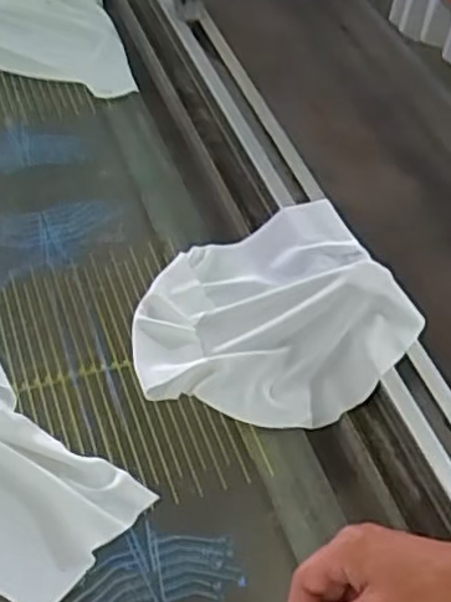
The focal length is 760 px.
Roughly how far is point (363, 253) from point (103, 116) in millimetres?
359

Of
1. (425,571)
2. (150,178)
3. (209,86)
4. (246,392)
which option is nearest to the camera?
(425,571)

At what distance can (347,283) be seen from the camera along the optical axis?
0.671m

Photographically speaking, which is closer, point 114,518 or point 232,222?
point 114,518

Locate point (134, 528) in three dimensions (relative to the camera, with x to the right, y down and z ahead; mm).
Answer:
(-69, 172, 558)

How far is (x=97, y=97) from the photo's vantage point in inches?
36.29

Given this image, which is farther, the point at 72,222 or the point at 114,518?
the point at 72,222

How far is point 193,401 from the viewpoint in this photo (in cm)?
63.9

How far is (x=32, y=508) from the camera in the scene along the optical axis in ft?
1.830

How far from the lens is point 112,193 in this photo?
2.645 feet

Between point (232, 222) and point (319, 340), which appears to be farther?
point (232, 222)

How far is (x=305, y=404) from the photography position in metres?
0.654

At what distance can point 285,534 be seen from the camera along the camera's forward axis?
22.62 inches

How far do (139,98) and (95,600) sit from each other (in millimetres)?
599

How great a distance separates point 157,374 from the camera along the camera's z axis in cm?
64.8

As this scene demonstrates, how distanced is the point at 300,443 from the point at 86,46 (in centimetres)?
61.0

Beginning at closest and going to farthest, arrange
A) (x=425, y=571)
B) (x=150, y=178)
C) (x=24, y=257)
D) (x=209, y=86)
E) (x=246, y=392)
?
(x=425, y=571) → (x=246, y=392) → (x=24, y=257) → (x=150, y=178) → (x=209, y=86)

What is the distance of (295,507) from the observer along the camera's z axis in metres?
0.588

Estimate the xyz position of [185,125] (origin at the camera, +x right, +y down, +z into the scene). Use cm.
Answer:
(-4.7, -20.2, 89.5)

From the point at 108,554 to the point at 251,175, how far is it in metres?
0.441

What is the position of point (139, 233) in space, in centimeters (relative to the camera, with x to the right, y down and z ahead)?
(-8.7, -6.7, 76.9)

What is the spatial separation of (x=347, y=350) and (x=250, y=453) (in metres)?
0.132

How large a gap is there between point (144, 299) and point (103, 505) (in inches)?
8.12
